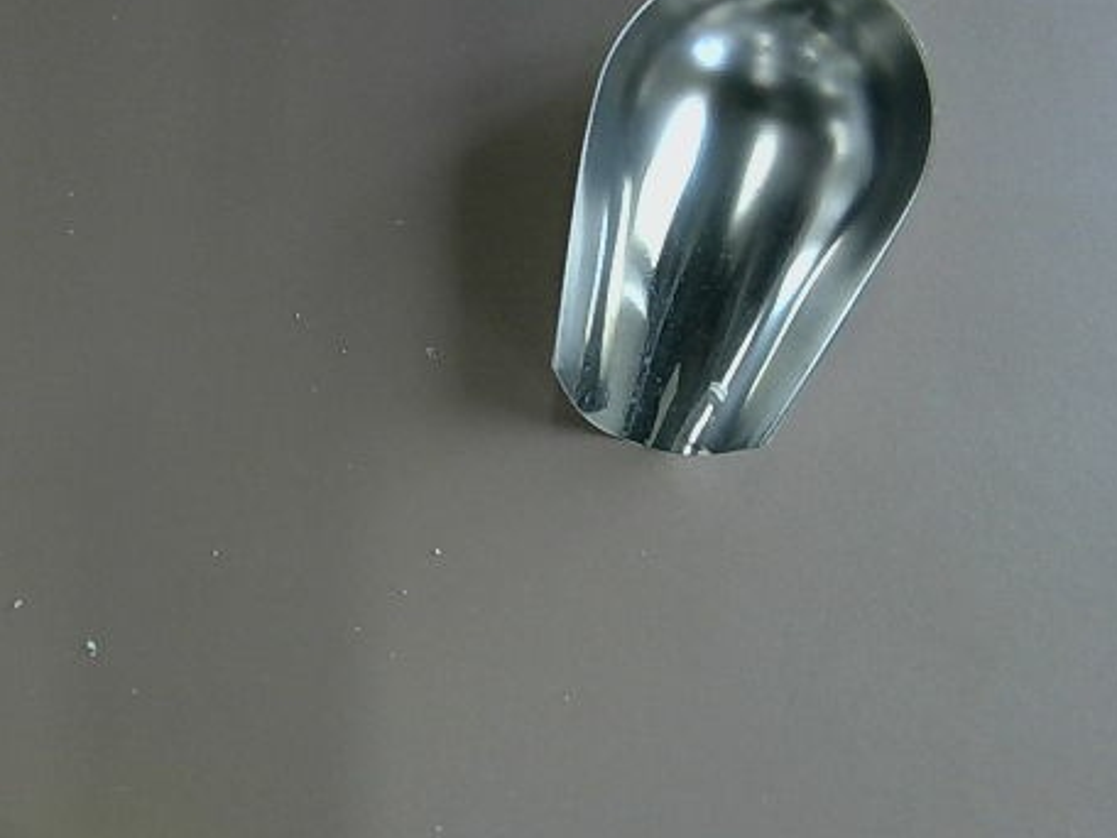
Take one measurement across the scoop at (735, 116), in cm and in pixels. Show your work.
Real size ≈ 9.8 cm
Edge pixels: (599, 86), (924, 158)
Size in pixels = sqrt((924 - 599)^2 + (158 - 86)^2) = 333 px
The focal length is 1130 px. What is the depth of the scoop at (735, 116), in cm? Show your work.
Distance from the camera = focal length * real size / size in pixels = 1130 * 9.8 / 333 = 33.3 cm
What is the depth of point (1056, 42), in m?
0.37
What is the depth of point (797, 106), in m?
0.35
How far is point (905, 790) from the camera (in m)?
0.36
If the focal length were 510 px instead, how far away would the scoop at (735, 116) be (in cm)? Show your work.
Distance from the camera = focal length * real size / size in pixels = 510 * 9.8 / 333 = 15.0 cm
